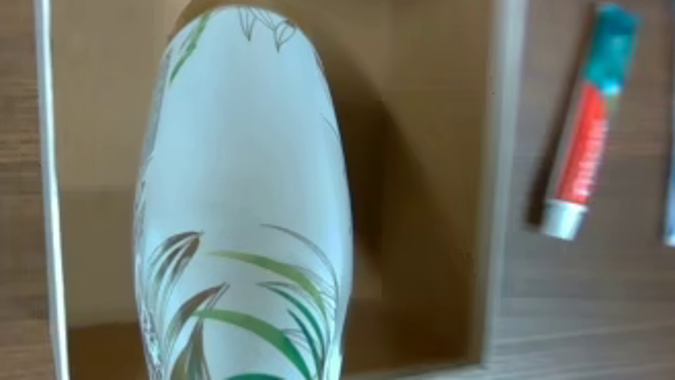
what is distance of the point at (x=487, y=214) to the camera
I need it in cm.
29.2 cm from the camera.
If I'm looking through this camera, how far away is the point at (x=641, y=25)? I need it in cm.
Somewhere near 44.8 cm.
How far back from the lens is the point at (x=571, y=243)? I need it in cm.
It's roughly 45.7 cm from the lens.
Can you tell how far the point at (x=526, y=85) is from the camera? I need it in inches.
Depth: 16.4 in.
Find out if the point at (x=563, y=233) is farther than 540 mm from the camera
No.
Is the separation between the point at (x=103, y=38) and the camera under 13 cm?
No.
